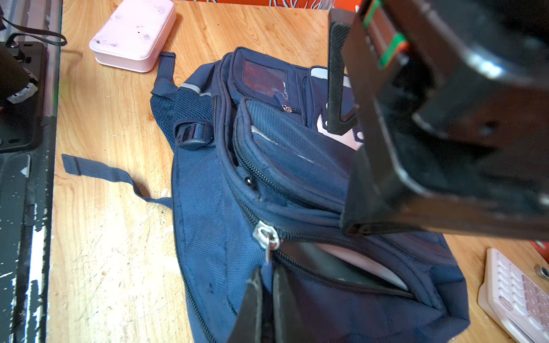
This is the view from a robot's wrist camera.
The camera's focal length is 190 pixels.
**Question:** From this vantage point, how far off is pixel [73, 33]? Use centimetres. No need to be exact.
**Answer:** 35 cm

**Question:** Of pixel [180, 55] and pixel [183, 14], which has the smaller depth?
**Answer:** pixel [180, 55]

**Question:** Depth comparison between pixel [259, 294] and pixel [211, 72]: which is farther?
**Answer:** pixel [211, 72]

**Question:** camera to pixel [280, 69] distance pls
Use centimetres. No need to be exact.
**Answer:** 34 cm

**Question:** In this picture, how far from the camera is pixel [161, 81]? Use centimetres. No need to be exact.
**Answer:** 33 cm

